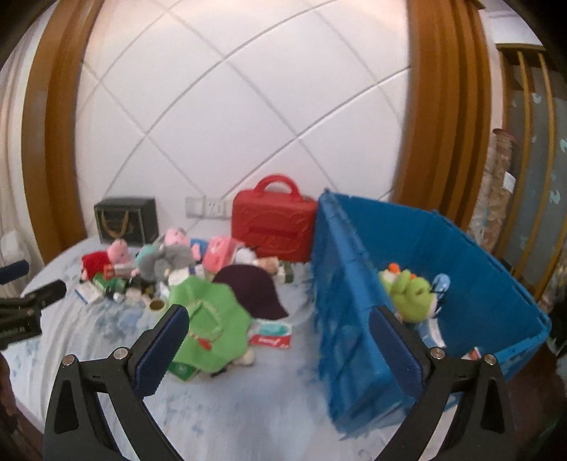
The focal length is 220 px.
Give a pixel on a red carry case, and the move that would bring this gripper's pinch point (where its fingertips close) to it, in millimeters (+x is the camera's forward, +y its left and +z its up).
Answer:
(273, 227), offset (569, 20, 84)

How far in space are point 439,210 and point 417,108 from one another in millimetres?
439

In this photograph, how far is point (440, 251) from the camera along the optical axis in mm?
517

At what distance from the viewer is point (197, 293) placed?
17.69 inches

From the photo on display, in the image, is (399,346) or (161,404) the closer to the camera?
(399,346)

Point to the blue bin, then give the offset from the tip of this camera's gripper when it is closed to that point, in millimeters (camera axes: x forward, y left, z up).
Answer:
(354, 319), offset (90, -81, -48)

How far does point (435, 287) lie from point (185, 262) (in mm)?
653

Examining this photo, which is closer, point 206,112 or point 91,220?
point 206,112

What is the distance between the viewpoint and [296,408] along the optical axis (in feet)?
1.081

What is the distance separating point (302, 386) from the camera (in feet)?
1.232

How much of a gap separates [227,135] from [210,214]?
310 millimetres

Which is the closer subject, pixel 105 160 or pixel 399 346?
pixel 399 346

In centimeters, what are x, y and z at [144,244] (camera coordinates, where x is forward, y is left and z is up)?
(73.7, 52.1, -0.8)

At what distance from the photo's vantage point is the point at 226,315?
0.440 metres

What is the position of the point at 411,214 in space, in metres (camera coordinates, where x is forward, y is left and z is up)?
(0.600, -0.419, 0.089)

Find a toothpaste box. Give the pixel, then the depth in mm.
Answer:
(271, 335), 467 mm

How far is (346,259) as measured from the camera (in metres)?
0.290

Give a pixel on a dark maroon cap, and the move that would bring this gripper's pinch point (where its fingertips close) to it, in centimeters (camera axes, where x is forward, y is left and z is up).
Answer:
(251, 287), offset (41.5, 7.1, -7.7)

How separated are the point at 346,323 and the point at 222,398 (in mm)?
285

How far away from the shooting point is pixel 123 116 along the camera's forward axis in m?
0.604

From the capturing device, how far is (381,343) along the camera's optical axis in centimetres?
9.0

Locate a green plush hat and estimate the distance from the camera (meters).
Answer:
[209, 326], 0.405 meters
